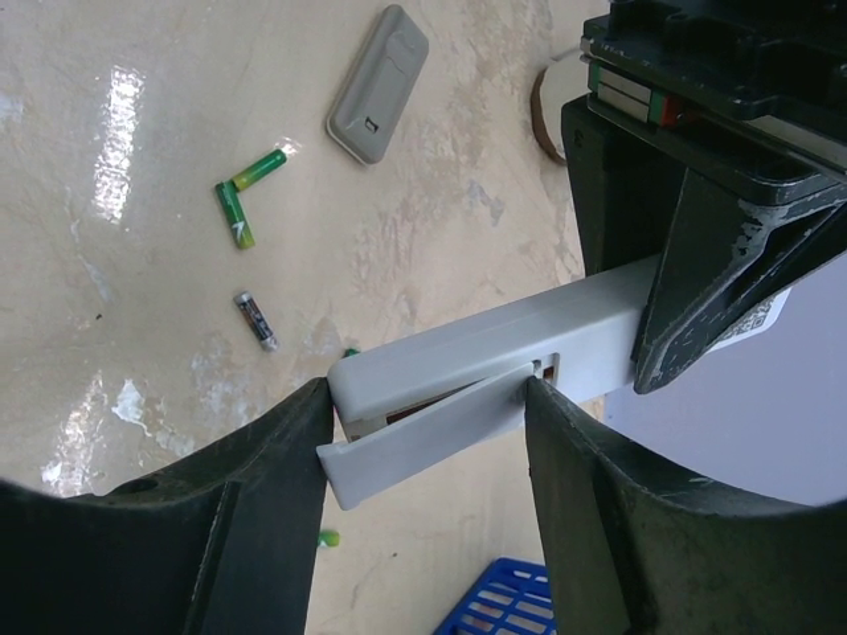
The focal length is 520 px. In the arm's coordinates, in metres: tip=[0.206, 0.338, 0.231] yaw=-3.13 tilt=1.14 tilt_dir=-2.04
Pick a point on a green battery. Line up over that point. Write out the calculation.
Green battery: pixel (274, 159)
Where the gripper would land: (429, 388)
Offset right in the picture ≈ 0.059 m (as if seen from straight overhead; perspective puts the point's pixel left of the landing spot)
Offset up in the picture ≈ 0.138 m
Picture right, in the arm's axes = (cos(yaw), sin(yaw)) = (cos(-3.13), sin(-3.13)) = (-1.000, -0.012)
Picture up, in the arm's axes = (-sin(yaw), cos(yaw)) = (0.012, -1.000)
Move = offset right * picture right + offset up * picture up = 0.059 * (-1.000, -0.012) + 0.138 * (0.012, -1.000) = (-0.057, -0.139) m
Target = tip + move = (0.206, 0.338) + (-0.057, -0.139) = (0.149, 0.199) m
Distance to move = sqrt((-0.057)^2 + (-0.139)^2) = 0.150 m
Already lined up (within 0.02 m)? 0.150 >= 0.02, so no
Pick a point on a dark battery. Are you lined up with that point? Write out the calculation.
Dark battery: pixel (245, 303)
Where the gripper would land: (429, 388)
Offset right in the picture ≈ 0.044 m (as if seen from straight overhead; perspective puts the point's pixel left of the landing spot)
Offset up in the picture ≈ 0.041 m
Picture right, in the arm's axes = (cos(yaw), sin(yaw)) = (cos(-3.13), sin(-3.13)) = (-1.000, -0.012)
Picture up, in the arm's axes = (-sin(yaw), cos(yaw)) = (0.012, -1.000)
Move = offset right * picture right + offset up * picture up = 0.044 * (-1.000, -0.012) + 0.041 * (0.012, -1.000) = (-0.044, -0.042) m
Target = tip + move = (0.206, 0.338) + (-0.044, -0.042) = (0.162, 0.296) m
Distance to move = sqrt((-0.044)^2 + (-0.042)^2) = 0.061 m
Lined up (within 0.02 m)? 0.061 >= 0.02, so no
